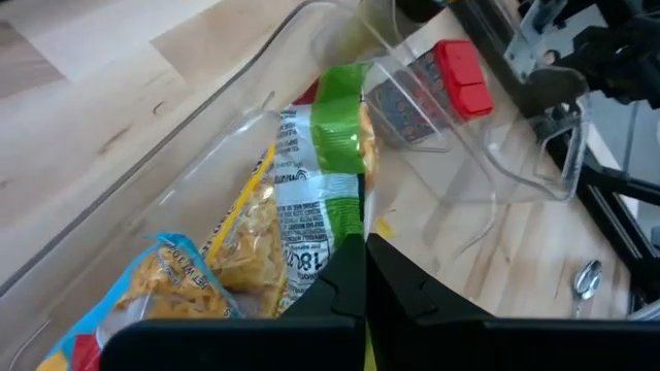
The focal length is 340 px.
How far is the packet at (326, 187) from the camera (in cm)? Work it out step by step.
True span ≈ 3.3 cm
Edges: (275, 189), (372, 187)
Span in the image = √((372 - 275)² + (189 - 187)²) = 97 px
Distance = focal length × true span / span in the image = 340 × 3.3 / 97 = 11.6 cm
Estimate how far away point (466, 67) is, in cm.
26.3
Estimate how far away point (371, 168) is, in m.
0.11
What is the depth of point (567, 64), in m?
0.42
